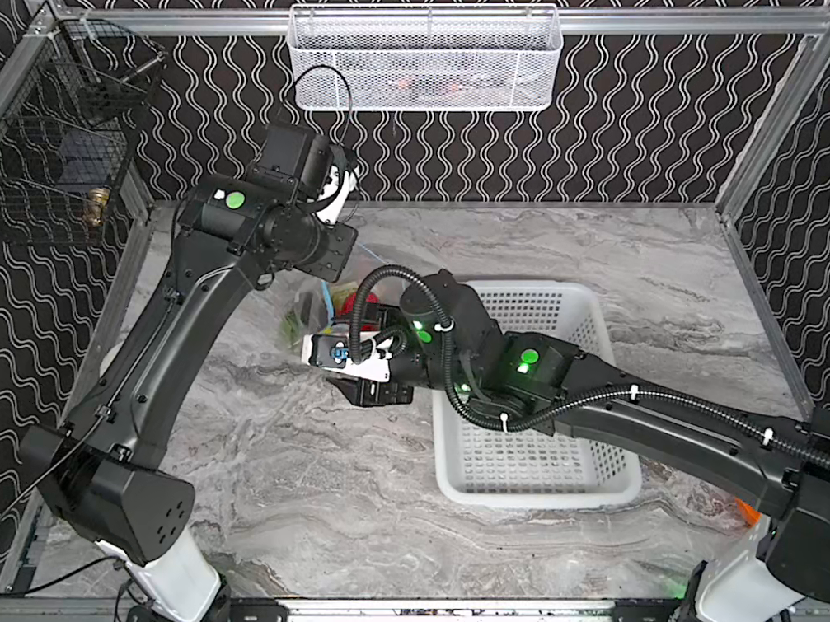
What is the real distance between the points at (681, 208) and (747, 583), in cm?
83.0
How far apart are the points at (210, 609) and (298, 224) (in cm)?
42.6
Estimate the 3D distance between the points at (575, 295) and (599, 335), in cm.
8.4
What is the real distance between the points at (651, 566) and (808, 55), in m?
0.822
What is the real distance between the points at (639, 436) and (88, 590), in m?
0.728
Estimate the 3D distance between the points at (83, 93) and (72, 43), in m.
0.079
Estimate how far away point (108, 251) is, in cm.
116.2
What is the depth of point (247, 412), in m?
0.956
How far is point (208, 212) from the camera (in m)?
0.506
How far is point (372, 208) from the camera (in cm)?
124.1
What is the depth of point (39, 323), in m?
0.924
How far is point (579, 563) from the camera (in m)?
0.819
